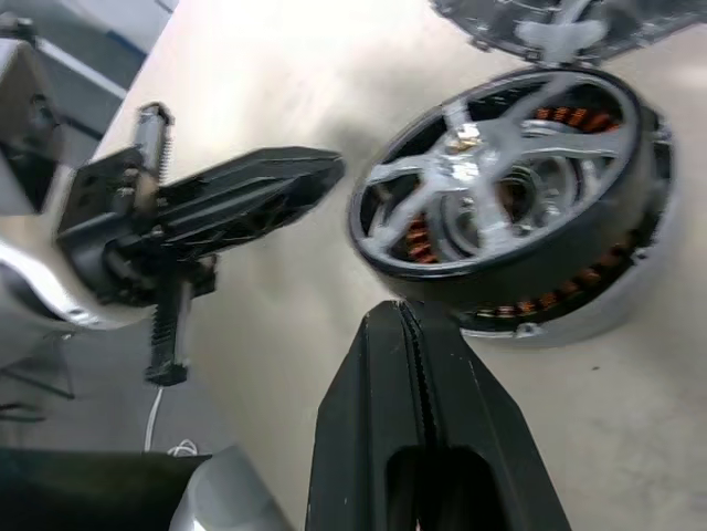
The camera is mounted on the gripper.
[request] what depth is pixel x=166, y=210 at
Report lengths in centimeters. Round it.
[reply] 16
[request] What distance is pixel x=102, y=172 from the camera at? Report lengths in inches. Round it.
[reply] 6
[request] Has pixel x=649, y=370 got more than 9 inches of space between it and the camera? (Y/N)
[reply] N.
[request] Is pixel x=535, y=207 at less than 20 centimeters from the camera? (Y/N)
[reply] Y.
